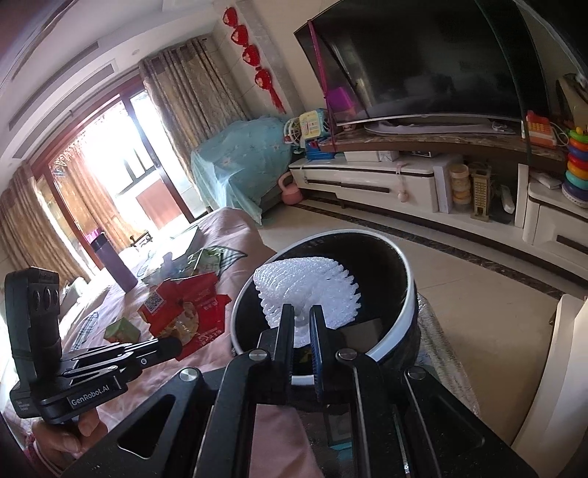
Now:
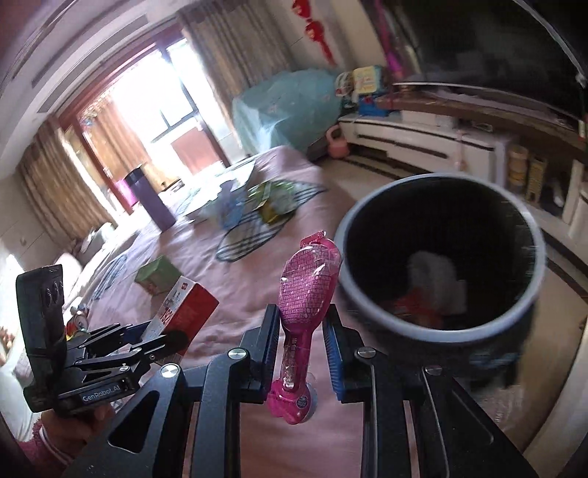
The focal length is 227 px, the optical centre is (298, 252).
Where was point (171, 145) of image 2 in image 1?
[136, 198]
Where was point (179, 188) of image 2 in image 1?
[146, 241]
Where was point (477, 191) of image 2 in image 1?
[364, 241]
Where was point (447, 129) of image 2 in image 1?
[387, 164]
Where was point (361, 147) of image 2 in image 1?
[312, 192]
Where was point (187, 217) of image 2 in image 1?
[143, 281]
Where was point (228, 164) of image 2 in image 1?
[191, 218]
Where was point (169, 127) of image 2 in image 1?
[134, 180]
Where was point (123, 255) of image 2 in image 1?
[95, 312]
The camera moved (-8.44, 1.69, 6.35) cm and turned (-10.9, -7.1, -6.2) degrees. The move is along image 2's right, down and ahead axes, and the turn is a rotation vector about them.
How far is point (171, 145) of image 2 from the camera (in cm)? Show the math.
In image 1: (136, 198)
Lens distortion: too large to triangulate
Depth ≈ 297.4 cm
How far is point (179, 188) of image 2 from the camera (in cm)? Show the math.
In image 1: (146, 241)
Lens distortion: too large to triangulate
Depth ≈ 324.1 cm
